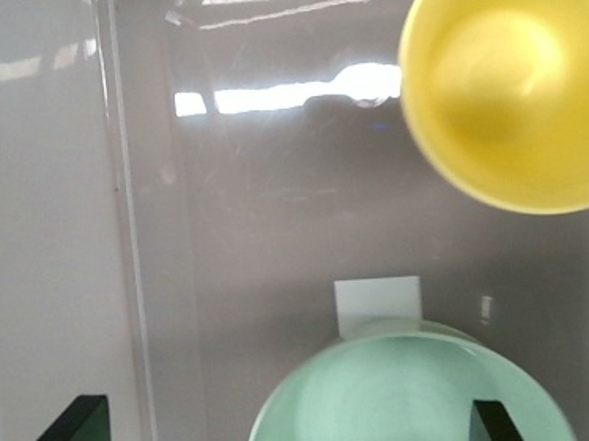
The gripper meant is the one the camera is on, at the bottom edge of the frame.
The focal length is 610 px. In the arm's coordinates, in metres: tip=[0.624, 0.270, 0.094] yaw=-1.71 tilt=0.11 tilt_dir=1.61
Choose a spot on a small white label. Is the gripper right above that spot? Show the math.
Small white label: pixel (378, 300)
Spot straight below the gripper: (332, 323)
Offset right in the image ≈ 0.020 m
Offset up in the image ≈ 0.011 m
Image right, in the arm's axes = (cos(yaw), sin(yaw)) = (cos(-1.71), sin(-1.71)) = (-0.139, -0.990)
Image up, in the arm's axes = (-sin(yaw), cos(yaw)) = (0.990, -0.139)
Move = offset right × image right + offset up × image up = 0.020 × (-0.139, -0.990) + 0.011 × (0.990, -0.139) = (0.008, -0.021) m
New position = tip + move = (0.624, 0.270) + (0.008, -0.021) = (0.632, 0.249) m
Length of the move = √(0.008² + (-0.021)²) = 0.022 m
Lined up (within 0.02 m)? 0.022 ≥ 0.02, so no
